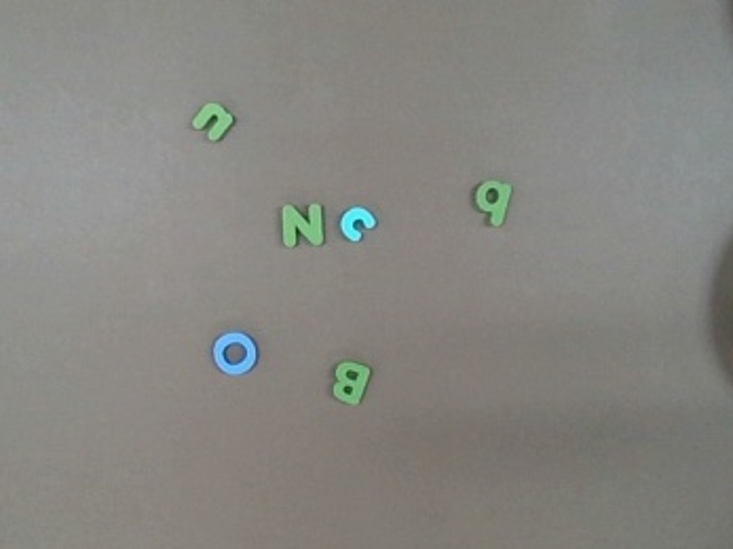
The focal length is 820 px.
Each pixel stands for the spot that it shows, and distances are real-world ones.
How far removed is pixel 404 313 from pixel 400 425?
0.088 metres

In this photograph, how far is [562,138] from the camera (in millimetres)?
643

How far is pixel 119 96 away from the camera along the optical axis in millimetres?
610

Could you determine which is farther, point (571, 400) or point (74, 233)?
point (571, 400)

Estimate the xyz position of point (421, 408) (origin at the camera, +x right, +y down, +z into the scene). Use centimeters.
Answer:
(4.1, 10.5, 64.4)

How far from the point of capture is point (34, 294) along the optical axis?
0.611 metres

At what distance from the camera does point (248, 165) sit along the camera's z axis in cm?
62.2

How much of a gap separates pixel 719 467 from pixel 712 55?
0.320m

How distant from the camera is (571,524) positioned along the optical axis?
0.660 m

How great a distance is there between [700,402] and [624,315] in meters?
0.093

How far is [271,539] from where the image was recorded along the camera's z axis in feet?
2.092

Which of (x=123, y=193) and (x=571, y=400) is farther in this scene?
(x=571, y=400)

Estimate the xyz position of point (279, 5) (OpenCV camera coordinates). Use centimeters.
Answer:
(-6.6, -20.2, 61.8)

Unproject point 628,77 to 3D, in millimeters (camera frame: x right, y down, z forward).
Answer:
(197, -150, 645)

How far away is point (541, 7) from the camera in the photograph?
0.636 metres

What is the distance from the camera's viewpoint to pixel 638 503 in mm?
664

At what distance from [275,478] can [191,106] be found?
29.5cm

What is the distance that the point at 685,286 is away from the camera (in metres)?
0.658

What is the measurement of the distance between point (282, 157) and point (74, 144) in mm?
158

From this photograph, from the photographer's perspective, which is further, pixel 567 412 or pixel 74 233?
pixel 567 412

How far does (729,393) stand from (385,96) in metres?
0.356
